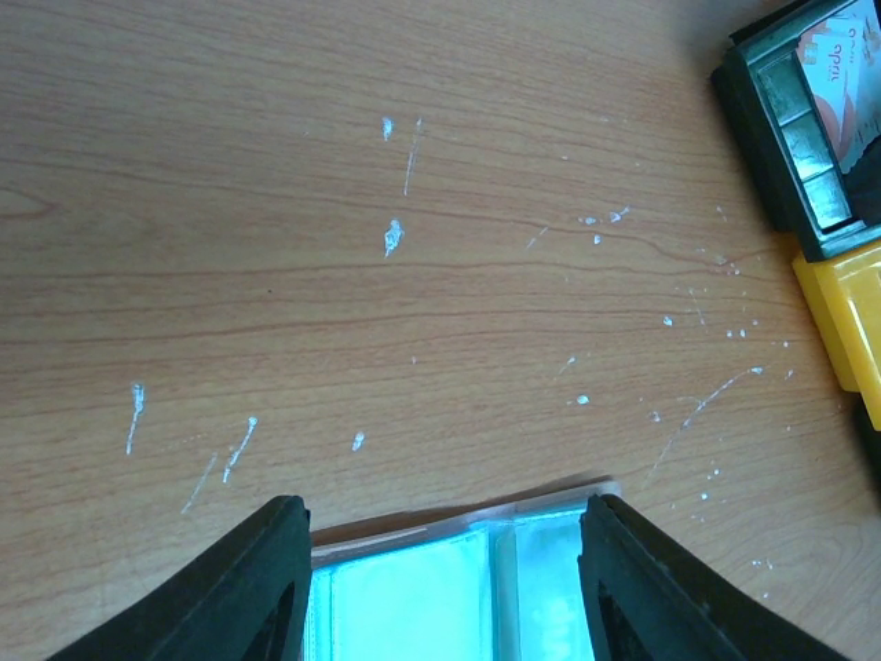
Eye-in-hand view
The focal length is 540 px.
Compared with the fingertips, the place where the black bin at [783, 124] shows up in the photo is higher.
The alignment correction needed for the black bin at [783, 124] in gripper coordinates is 0.166m to the right and 0.055m up.
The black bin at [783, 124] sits 0.273m from the gripper's fingertips.
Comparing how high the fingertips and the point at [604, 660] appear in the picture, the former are higher.
